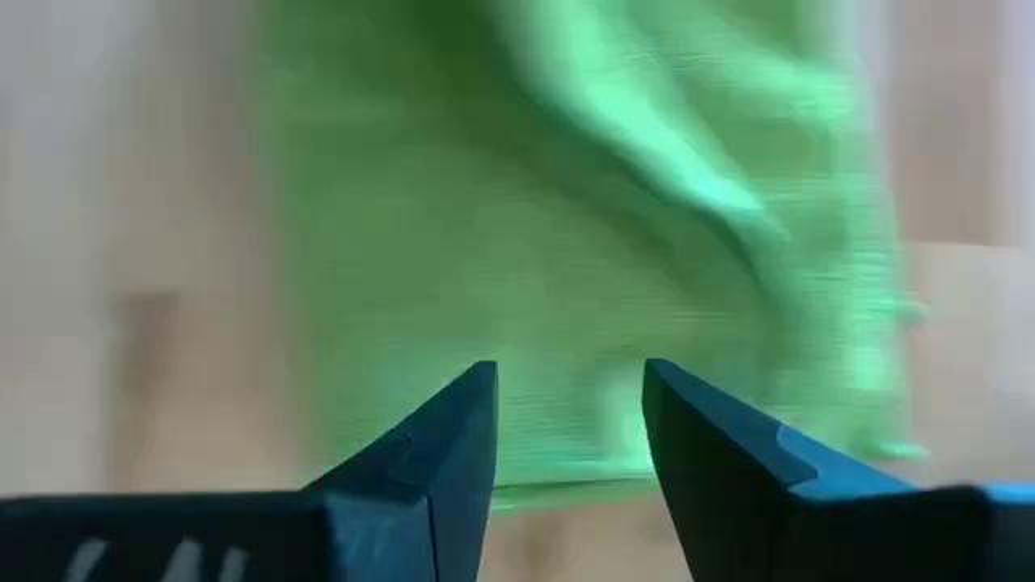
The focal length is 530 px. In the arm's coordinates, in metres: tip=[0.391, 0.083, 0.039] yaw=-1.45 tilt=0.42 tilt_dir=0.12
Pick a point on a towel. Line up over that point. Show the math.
Towel: at (579, 199)
Spot straight below the gripper: (558, 366)
Error right in the image ≈ 0.006 m
Error up in the image ≈ 0.049 m
Image right, in the arm's axes = (cos(yaw), sin(yaw)) = (cos(-1.45), sin(-1.45)) = (0.121, -0.993)
Image up, in the arm's axes = (-sin(yaw), cos(yaw)) = (0.993, 0.121)
Move = error right × image right + error up × image up = 0.006 × (0.121, -0.993) + 0.049 × (0.993, 0.121) = (0.049, 0.000) m
Target = tip + move = (0.391, 0.083) + (0.049, 0.000) = (0.440, 0.083) m
Distance to move = √(0.049² + 0.000²) = 0.049 m
Lined up already (within 0.02 m)? 0.049 ≥ 0.02, so no
